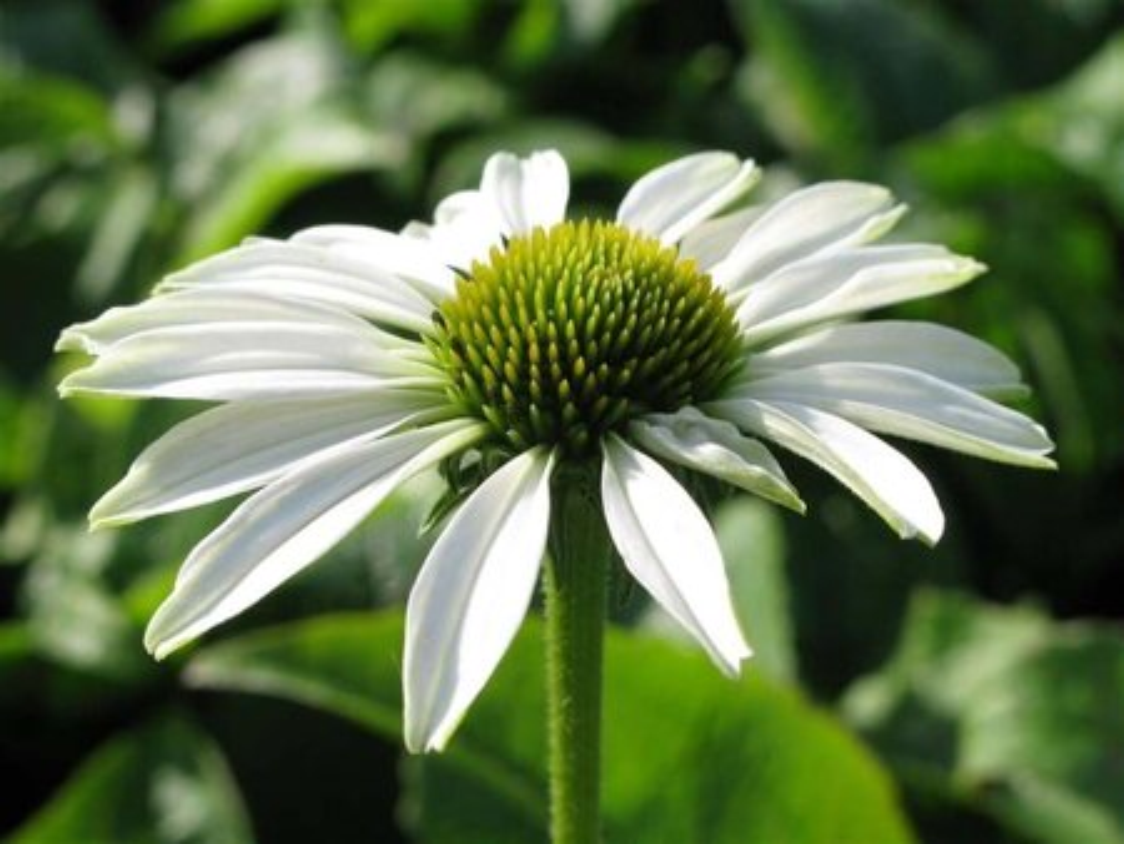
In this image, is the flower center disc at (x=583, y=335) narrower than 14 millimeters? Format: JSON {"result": false}
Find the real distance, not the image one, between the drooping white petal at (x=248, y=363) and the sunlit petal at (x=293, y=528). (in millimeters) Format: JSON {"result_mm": 25}
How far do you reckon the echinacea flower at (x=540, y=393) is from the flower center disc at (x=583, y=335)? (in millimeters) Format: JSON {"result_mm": 17}
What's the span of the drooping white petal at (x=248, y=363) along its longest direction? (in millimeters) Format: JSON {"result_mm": 38}
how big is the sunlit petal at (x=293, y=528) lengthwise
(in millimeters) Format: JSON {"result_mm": 37}
